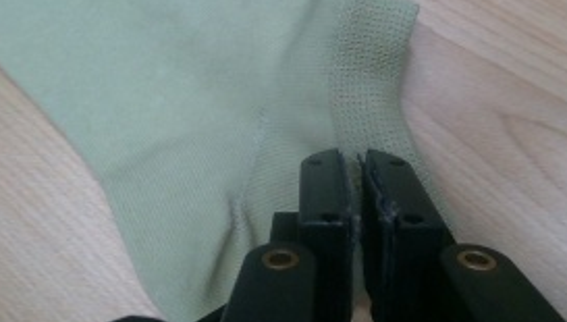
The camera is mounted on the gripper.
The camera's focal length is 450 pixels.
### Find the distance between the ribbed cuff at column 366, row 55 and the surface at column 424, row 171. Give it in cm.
3.3 cm.

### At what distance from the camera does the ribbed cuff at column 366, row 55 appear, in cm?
9.8 cm.

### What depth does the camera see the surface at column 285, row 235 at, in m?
0.081 m.

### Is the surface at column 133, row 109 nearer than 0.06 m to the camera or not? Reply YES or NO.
NO.

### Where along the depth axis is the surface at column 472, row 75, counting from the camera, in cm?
11.8 cm.

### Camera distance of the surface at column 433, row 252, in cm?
7.3 cm.

